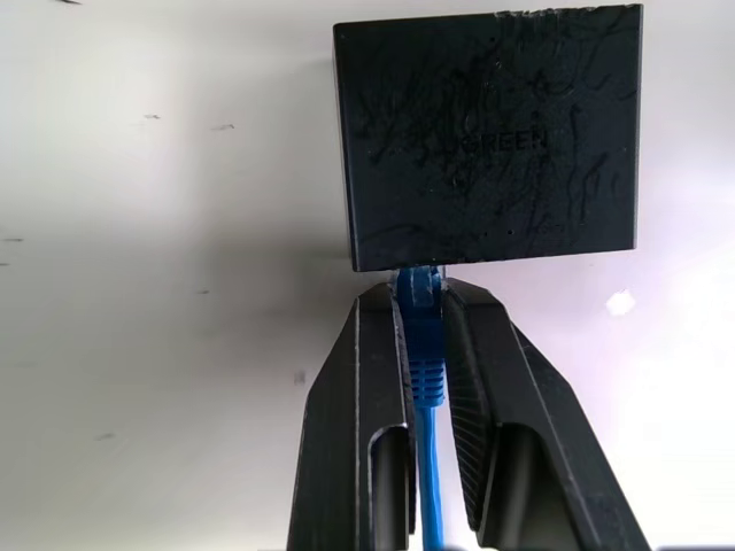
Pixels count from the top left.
Let me check the distance from the small black box at (487, 132) to the point at (350, 200). Answer in centimetres.
Answer: Around 2.4cm, point to point.
What is the depth value of the small black box at (487, 132)? Answer in centimetres.
Answer: 7.1cm from the camera.
Camera-to-point at (350, 200) range? Answer in centimetres.
Answer: I'd say 7.3cm.
Quick one: depth of the point at (314, 263)? Answer in centimetres.
Answer: It's roughly 10.1cm from the lens.
